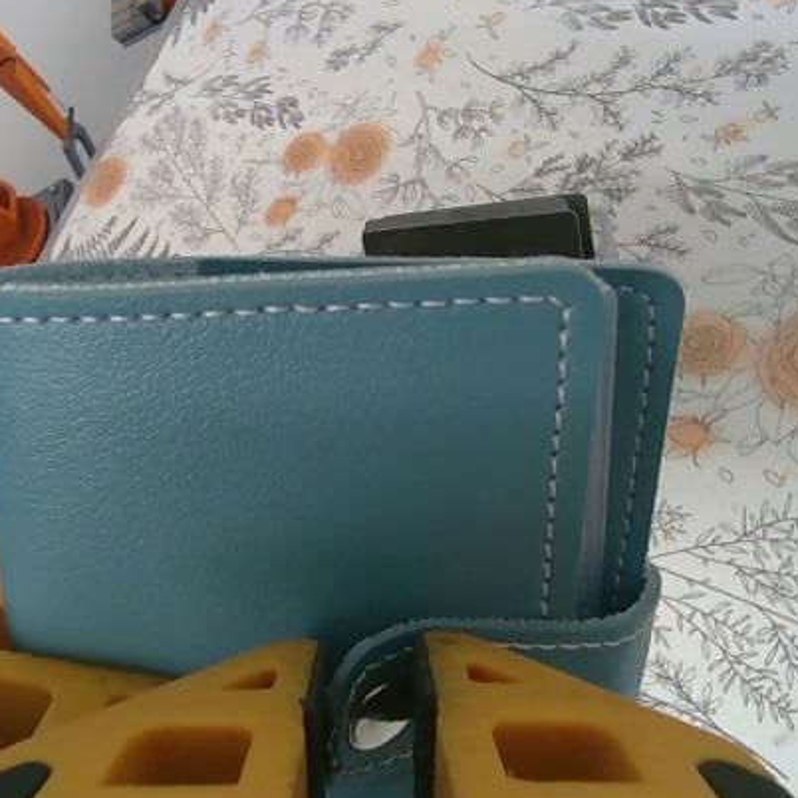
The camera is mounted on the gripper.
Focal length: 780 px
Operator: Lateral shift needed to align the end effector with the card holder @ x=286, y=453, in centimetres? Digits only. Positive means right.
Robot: -0.9
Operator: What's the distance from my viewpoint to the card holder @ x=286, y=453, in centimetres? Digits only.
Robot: 8.1
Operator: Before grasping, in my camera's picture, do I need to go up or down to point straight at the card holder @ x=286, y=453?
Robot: up
